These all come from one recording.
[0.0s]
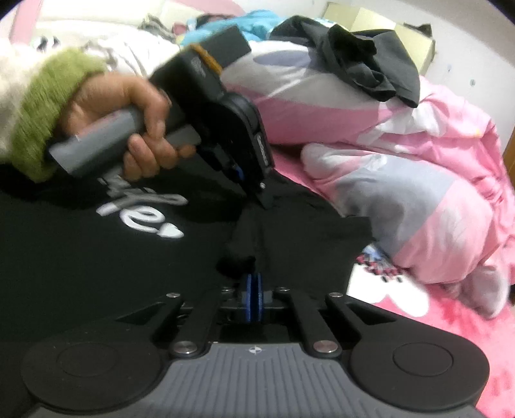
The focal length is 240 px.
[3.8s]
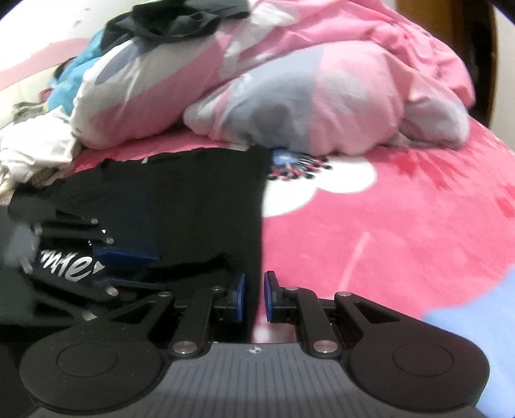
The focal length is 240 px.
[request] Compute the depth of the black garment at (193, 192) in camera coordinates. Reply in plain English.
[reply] The depth of the black garment at (193, 192) is 24.2 centimetres.
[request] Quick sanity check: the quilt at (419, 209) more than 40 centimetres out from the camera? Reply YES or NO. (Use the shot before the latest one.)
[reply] NO
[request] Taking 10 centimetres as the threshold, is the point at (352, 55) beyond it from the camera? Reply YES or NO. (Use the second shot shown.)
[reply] YES
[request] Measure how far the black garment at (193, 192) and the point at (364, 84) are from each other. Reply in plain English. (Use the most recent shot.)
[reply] Straight-line distance, the black garment at (193, 192) to the point at (364, 84): 23.1 centimetres.
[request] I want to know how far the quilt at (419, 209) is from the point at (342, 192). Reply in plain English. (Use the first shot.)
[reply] The actual distance between the quilt at (419, 209) and the point at (342, 192) is close to 11.5 centimetres.
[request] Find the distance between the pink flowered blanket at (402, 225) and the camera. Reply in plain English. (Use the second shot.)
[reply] The distance from the camera to the pink flowered blanket at (402, 225) comes out to 19.0 centimetres.
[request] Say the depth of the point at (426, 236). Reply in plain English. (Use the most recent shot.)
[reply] The range from the camera to the point at (426, 236) is 17.4 centimetres.
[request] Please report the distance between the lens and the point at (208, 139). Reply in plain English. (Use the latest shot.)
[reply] The z-distance from the camera to the point at (208, 139) is 38.5 centimetres.
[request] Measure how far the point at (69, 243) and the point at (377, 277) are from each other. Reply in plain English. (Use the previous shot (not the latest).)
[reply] The estimated distance from the point at (377, 277) to the point at (69, 243) is 29.9 centimetres.
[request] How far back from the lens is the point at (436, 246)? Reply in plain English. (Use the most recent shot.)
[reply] Along the camera's viewing axis, the point at (436, 246) is 16.3 centimetres out.
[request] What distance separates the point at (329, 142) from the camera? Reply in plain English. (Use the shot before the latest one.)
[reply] The point at (329, 142) has a depth from the camera of 36.7 centimetres.
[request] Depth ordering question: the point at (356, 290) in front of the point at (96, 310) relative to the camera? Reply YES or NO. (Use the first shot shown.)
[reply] NO
